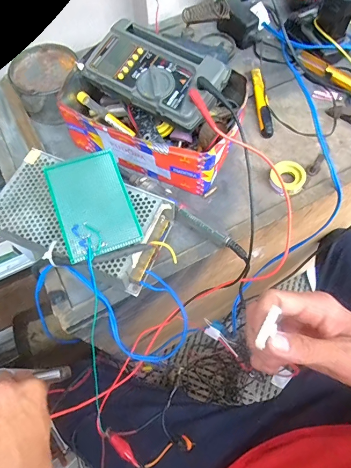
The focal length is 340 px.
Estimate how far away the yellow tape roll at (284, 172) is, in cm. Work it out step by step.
Endpoints: (269, 178), (306, 178)
Physical size: about 5.1 cm
Apparent size = 306 - 269 = 37 px
Depth = focal length * physical size / apparent size = 340 * 5.1 / 37 = 46.9 cm
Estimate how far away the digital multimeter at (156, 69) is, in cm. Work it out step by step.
Endpoints: (107, 32), (224, 87)
Physical size: about 16.1 cm
Apparent size = sqrt((224 - 107)^2 + (87 - 32)^2) = 129 px
Depth = focal length * physical size / apparent size = 340 * 16.1 / 129 = 42.4 cm
